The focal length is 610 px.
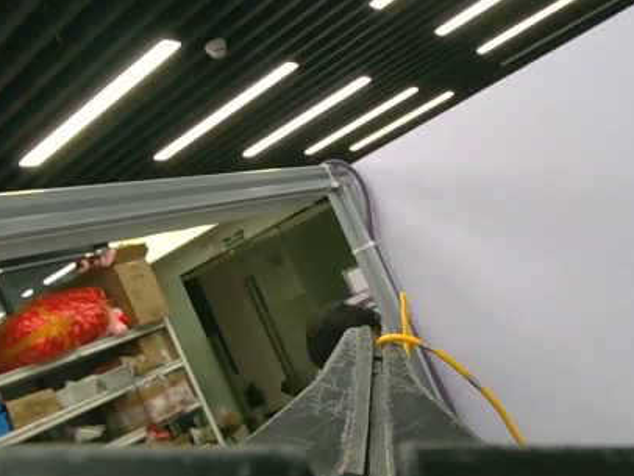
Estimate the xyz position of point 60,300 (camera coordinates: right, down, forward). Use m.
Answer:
(-1.533, 0.382, 3.831)

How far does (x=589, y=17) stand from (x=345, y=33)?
1.760m

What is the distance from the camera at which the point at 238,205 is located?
2.305 feet

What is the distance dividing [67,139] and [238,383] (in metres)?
2.245

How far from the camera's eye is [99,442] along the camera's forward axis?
3748 millimetres

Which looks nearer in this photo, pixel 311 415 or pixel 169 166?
pixel 311 415

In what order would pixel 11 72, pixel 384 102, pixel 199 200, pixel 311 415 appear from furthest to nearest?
pixel 384 102 > pixel 11 72 > pixel 199 200 > pixel 311 415

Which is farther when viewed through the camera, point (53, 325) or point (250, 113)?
point (250, 113)

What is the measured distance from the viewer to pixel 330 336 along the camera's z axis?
162.3 centimetres

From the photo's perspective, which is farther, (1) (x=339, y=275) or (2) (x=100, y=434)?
(1) (x=339, y=275)

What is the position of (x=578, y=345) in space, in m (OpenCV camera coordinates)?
(0.324, 0.133, 0.720)

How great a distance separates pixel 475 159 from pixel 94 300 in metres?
3.617

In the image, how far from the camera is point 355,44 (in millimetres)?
3563

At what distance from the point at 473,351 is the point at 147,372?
359.4 centimetres

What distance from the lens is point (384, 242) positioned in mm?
850

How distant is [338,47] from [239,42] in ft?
2.238

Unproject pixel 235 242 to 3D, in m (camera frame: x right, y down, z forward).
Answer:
(-0.617, 0.042, 4.804)

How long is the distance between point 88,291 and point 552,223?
12.372 ft

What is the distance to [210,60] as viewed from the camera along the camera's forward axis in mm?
3149

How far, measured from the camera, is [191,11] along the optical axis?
2.677 meters

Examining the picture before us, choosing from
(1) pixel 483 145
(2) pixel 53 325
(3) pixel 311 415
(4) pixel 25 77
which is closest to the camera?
(3) pixel 311 415

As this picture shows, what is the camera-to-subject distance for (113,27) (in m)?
2.701

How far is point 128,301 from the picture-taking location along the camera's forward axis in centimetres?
411.7
